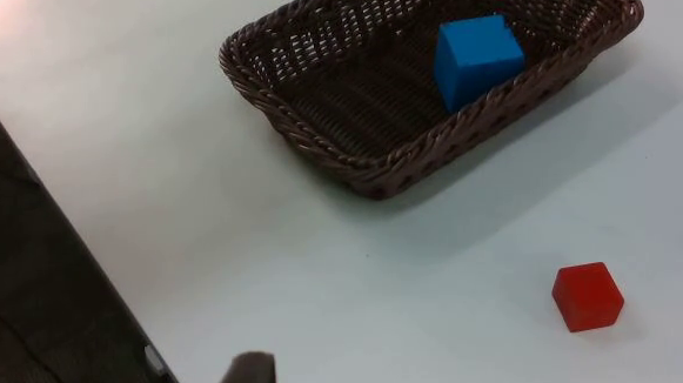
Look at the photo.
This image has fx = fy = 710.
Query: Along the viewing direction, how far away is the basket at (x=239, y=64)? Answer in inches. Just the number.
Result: 20.9
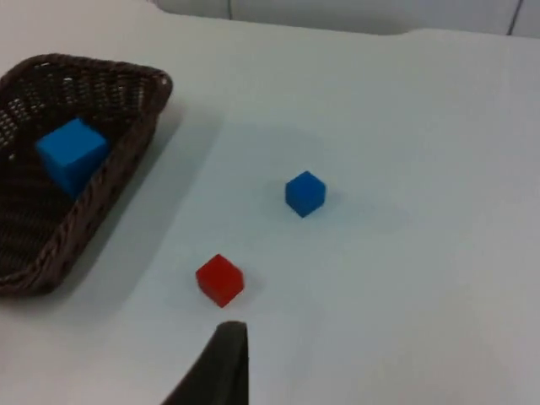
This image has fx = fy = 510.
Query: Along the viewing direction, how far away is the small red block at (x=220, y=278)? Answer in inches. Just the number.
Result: 17.2
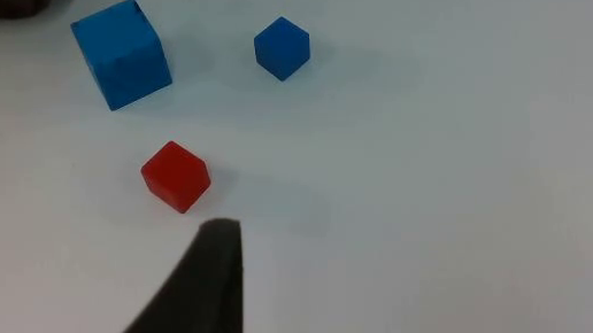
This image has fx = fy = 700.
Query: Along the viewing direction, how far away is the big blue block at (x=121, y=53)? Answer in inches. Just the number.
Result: 18.5
